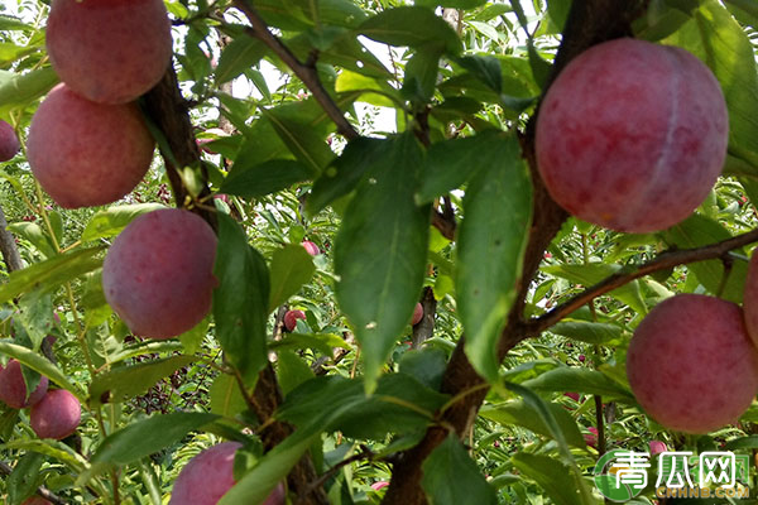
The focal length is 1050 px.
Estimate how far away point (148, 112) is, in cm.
40.5
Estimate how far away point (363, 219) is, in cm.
32.2
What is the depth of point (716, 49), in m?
0.375
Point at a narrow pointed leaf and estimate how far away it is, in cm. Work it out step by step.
Position in the image: (383, 253)
Opposite edges: (368, 386), (398, 136)
Size in pixels = √((398 - 368)² + (386 - 136)²) = 252 px
Real size ≈ 7.5 cm
Depth = focal length · real size / size in pixels = 1050 · 7.5 / 252 = 31.2 cm
